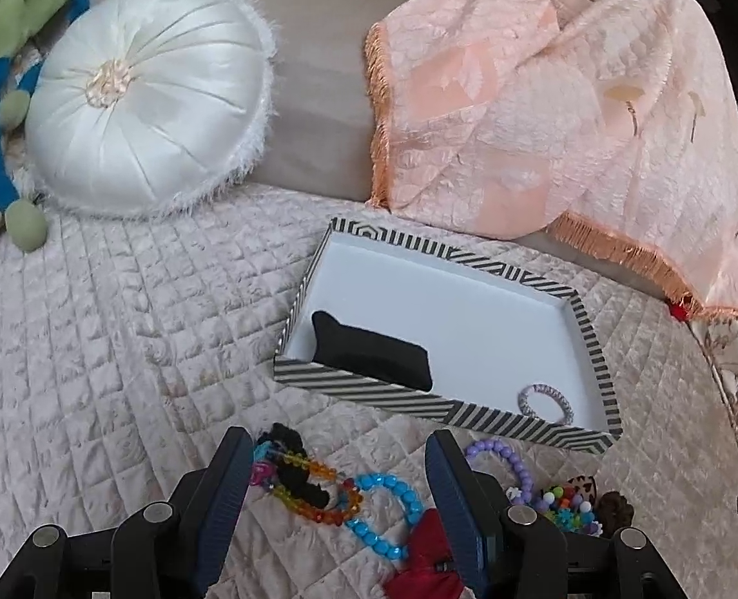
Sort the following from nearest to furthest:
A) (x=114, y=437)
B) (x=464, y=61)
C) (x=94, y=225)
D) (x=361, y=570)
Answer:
(x=361, y=570), (x=114, y=437), (x=94, y=225), (x=464, y=61)

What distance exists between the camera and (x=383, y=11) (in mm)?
485

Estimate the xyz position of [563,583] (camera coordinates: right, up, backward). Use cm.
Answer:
(3.6, -4.9, -5.1)

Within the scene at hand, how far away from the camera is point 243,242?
46.3cm

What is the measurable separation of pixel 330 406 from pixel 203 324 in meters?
0.145

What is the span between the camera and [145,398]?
0.892ft

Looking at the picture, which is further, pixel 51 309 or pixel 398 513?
pixel 51 309

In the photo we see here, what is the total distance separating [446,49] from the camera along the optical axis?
48.5cm

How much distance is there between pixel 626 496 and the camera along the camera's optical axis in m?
0.292

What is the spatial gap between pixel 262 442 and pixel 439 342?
0.204m

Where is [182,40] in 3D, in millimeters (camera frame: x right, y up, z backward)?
(-225, 341, -389)

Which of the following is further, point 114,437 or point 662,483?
point 662,483

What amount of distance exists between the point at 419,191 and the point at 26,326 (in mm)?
539

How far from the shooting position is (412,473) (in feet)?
0.917

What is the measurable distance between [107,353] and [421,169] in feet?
1.543

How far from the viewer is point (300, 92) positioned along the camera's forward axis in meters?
0.541

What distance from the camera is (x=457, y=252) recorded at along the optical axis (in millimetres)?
476

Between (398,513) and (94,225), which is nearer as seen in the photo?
(398,513)

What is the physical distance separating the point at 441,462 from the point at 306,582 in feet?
0.584

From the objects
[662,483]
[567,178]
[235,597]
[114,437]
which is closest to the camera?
[235,597]

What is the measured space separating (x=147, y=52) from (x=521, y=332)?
1.917 feet

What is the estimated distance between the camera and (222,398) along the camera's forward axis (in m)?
0.295

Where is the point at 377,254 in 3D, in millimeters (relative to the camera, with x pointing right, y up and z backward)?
(10, 55, -485)
